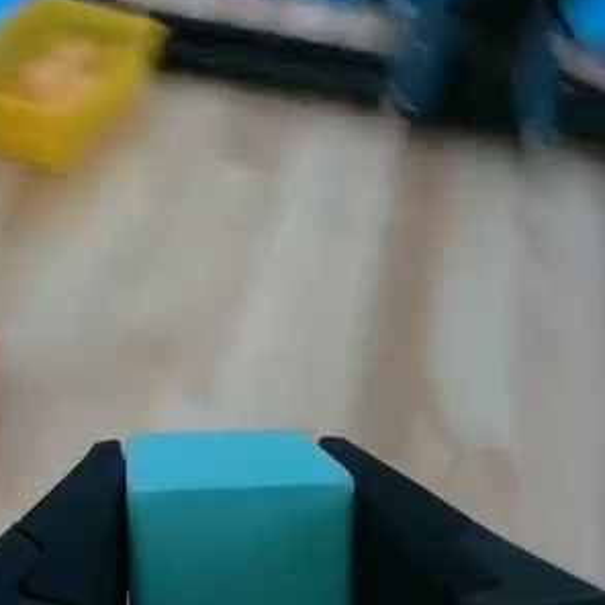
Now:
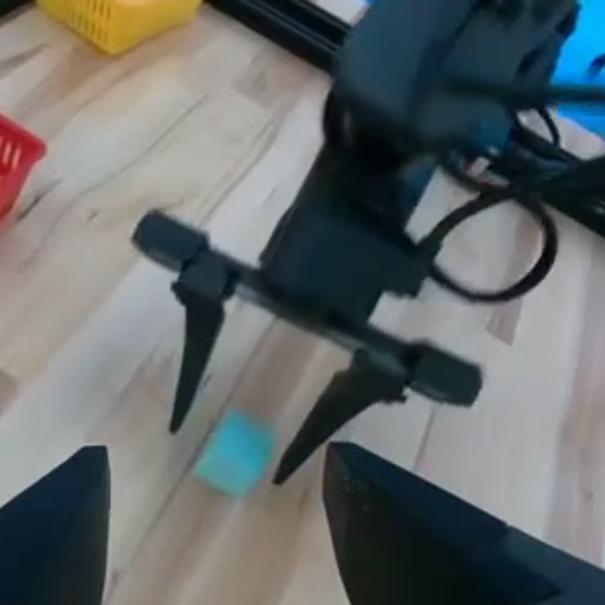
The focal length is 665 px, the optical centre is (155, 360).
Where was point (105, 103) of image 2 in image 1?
[65, 232]
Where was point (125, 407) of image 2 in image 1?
out of view
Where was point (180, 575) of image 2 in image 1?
out of view
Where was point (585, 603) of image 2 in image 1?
on the gripper
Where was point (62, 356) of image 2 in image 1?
out of view
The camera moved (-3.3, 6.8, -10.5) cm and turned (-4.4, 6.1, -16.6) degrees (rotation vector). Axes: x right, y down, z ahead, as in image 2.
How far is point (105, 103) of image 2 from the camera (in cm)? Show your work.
In image 1: (65, 232)
Lens distortion: small
Without the rotation = (65, 232) rotated by (4.4, -6.1, 16.6) degrees = (40, 144)
Disparity in x = 40 − 105 = -65 px
Pixels from centre = 40 − 155 = -115 px
Depth = (focal length × move right − pixels from centre × move ahead) / disparity = (665 × (-3.3) − (-115) × (-10.5)) / (-65) = (-2194.5 − 1207.5) / (-65) = -3402 / (-65) = 52.3 cm
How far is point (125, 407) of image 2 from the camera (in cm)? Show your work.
In image 1: out of view, so can't triangulate
Depth by eye ≈ 38.1 cm
